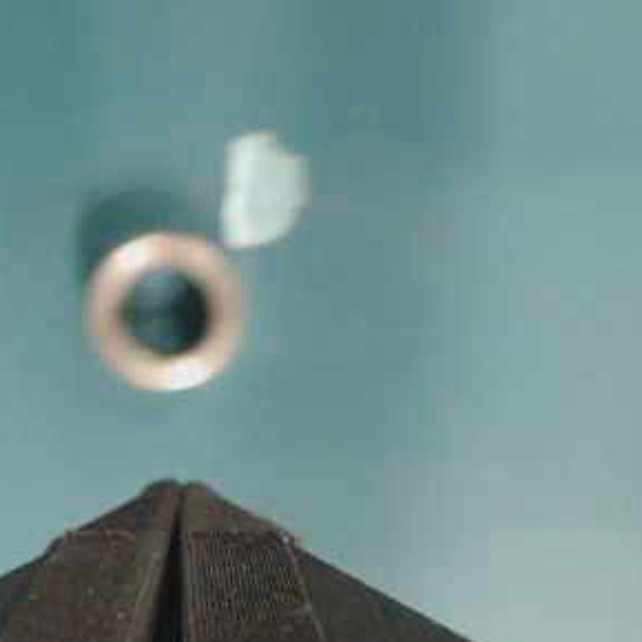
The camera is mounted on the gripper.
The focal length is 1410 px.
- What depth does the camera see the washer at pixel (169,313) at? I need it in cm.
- Relative to the camera, the washer at pixel (169,313) sits at a depth of 22.5 centimetres.
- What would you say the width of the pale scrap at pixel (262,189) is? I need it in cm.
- The span of the pale scrap at pixel (262,189) from edge to edge is 1.3 centimetres.
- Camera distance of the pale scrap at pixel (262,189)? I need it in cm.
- The estimated depth of the pale scrap at pixel (262,189) from the camera is 21.9 centimetres.
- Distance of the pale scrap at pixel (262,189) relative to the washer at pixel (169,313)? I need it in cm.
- The segment joining the washer at pixel (169,313) and the pale scrap at pixel (262,189) has a length of 2.4 centimetres.
